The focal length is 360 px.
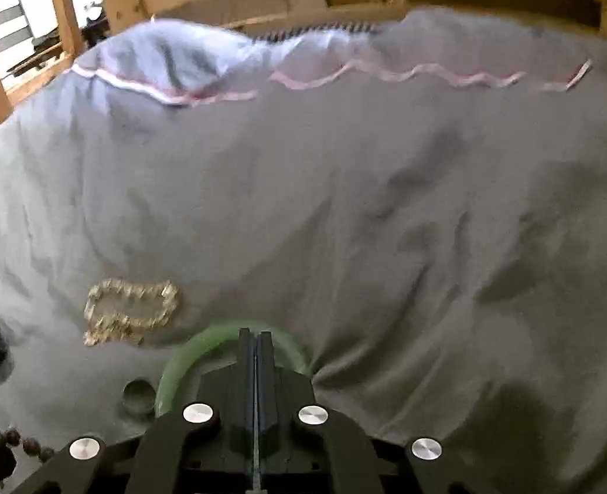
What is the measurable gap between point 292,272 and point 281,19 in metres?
0.629

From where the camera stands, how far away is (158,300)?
0.198 metres

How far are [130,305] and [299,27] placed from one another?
614mm

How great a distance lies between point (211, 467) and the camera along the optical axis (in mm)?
62

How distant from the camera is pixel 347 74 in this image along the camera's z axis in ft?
1.076

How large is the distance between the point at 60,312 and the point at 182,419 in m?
0.197

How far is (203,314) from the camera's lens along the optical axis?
18.7 cm

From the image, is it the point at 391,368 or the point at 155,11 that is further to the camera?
the point at 155,11

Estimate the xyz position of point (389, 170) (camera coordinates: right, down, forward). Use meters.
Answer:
(0.053, -0.046, 0.212)

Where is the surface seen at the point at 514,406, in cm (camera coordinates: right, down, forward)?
(8.0, 5.7, 10.8)

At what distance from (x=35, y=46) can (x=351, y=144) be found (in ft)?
6.618

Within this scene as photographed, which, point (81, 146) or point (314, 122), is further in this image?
point (81, 146)

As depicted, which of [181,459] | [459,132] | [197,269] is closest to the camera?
[181,459]

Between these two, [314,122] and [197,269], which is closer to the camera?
[197,269]

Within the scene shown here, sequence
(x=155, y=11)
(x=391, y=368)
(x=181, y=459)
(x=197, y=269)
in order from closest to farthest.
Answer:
(x=181, y=459)
(x=391, y=368)
(x=197, y=269)
(x=155, y=11)

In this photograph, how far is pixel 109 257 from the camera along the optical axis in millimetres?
232

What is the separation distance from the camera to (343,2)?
52.25 inches

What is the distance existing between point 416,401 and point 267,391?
68 millimetres

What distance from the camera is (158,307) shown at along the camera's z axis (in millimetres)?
196

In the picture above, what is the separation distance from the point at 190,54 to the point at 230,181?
28.8 centimetres

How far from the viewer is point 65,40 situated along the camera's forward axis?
0.608 meters

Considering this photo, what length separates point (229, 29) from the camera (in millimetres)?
636

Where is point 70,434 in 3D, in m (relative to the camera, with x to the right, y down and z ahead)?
(-0.119, 0.099, 0.142)
